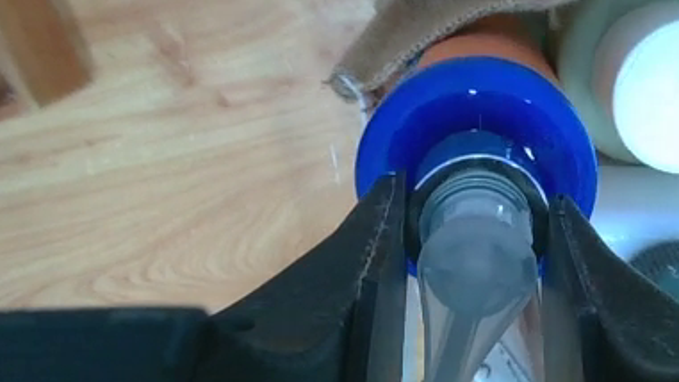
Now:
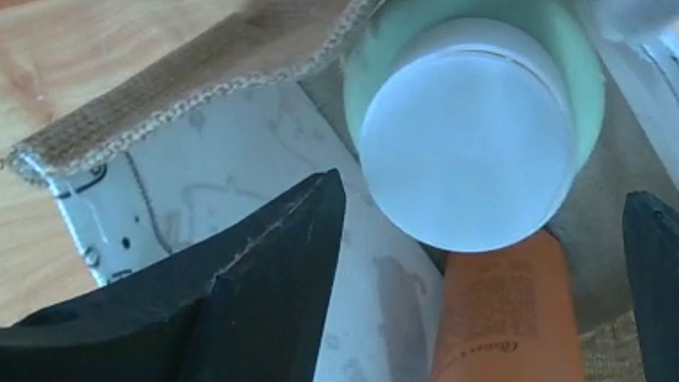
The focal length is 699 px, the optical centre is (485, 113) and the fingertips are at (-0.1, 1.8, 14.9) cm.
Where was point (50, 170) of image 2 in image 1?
[361, 87]
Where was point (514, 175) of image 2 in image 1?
out of view
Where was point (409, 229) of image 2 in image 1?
[648, 157]
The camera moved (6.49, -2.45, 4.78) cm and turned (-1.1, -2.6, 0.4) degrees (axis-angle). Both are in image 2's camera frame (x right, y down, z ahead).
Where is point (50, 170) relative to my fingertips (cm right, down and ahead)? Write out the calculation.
Same point in image 1: (361, 87)
Lens distortion: small
Corrected for the turn = (361, 87) rotated by (1.1, 2.6, -0.4) degrees = (393, 75)
Parallax in x = 393 − 50 = 343 px
Pixels from centre = 393 − 485 = -92 px
Depth = (focal length × move right − pixels from centre × move ahead) / parallax = (699 × 6.49 − (-92) × 4.78) / 343 = (4536.51 − (-439.76)) / 343 = 4976.27 / 343 = 14.5 cm
Right of the camera = (x − centre x) × depth / focal length = (50 − 485) × 14.5 / 699 = -9.0 cm
Down from the camera = (y − centre y) × depth / focal length = (170 − 113) × 14.5 / 699 = 1.2 cm
Offset = (right, down, depth) − fingertips = (-9.0, 1.2, 14.5) − (-0.1, 1.8, 14.9) = (-8.9, -0.6, -0.4) cm
Between the fingers? no
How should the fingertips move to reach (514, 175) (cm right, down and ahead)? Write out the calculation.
Same point in image 1: out of view, so can't triangulate
Estimated depth ≈ 14.9 cm
Right of the camera = (x − centre x) × depth / focal length = (514 − 485) × 14.9 / 699 = 0.6 cm
Down from the camera = (y − centre y) × depth / focal length = (175 − 113) × 14.9 / 699 = 1.3 cm
Offset = (right, down, depth) − fingertips = (0.6, 1.3, 14.9) − (-0.1, 1.8, 14.9) = (0.7, -0.5, 0.0) cm
Between the fingers? yes
